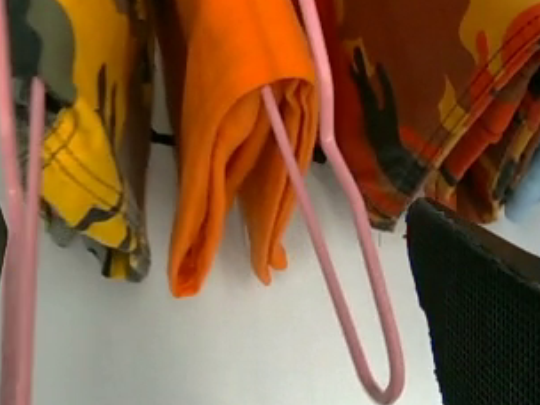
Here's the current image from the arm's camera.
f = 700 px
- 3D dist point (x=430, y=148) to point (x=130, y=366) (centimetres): 28.6
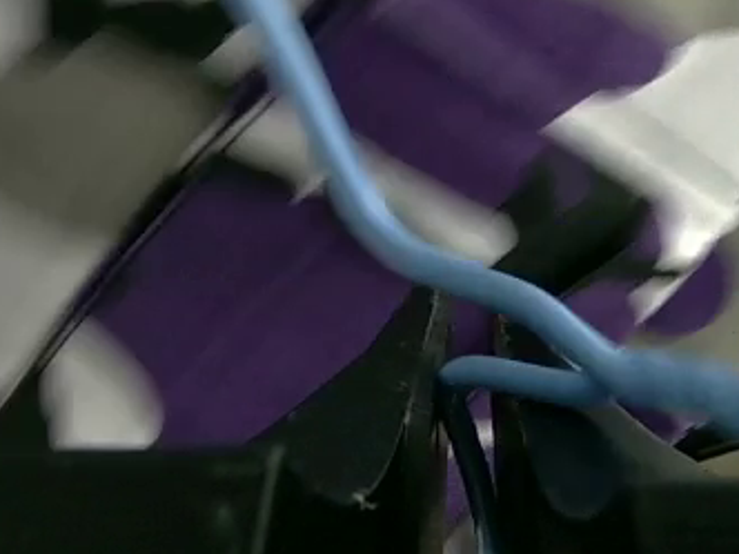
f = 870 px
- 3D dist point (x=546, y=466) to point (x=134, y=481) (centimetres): 4.6
